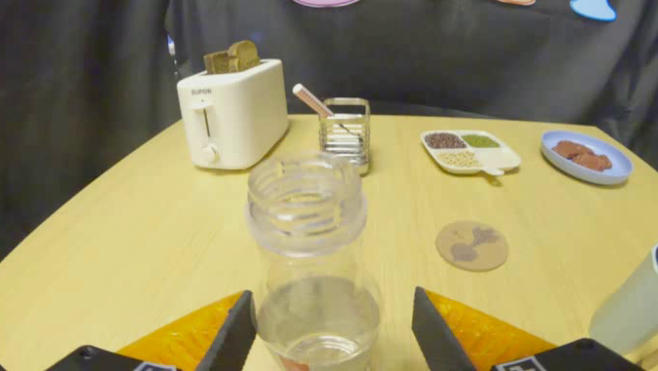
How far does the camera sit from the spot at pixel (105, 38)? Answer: roughly 54.8 cm
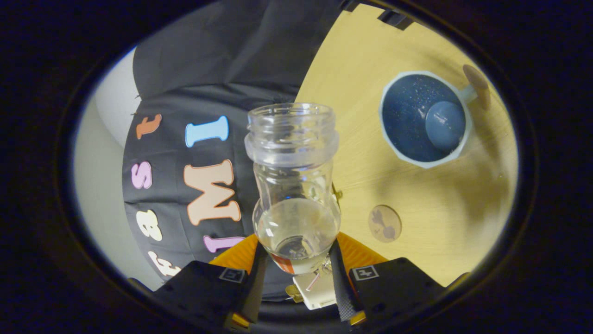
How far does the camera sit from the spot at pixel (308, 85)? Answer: roughly 48.1 cm
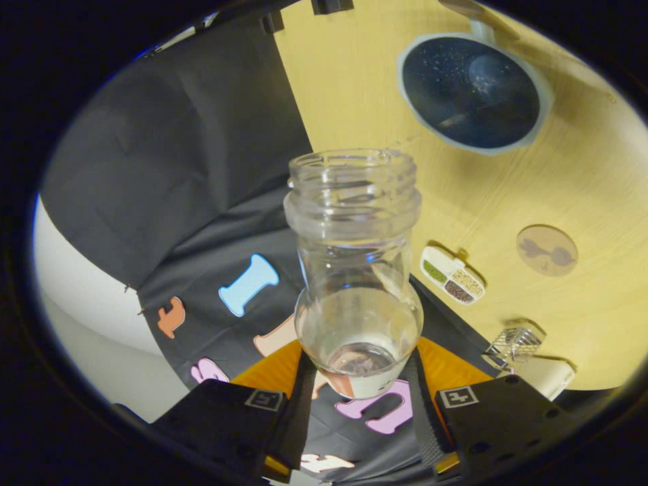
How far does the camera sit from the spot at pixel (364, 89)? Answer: roughly 22.5 cm
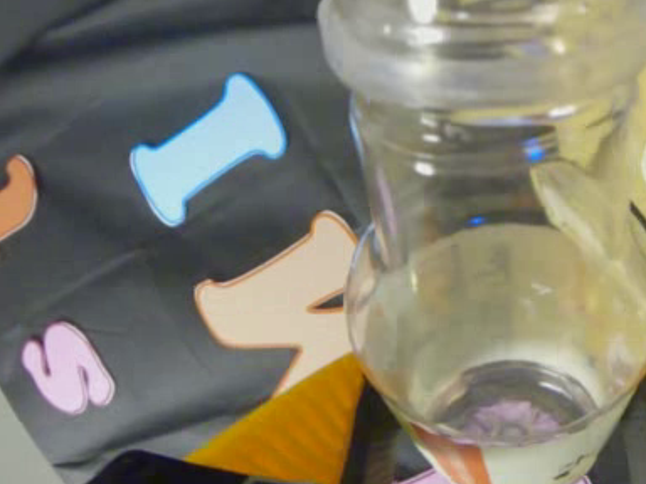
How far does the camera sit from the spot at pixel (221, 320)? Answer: roughly 88.5 cm
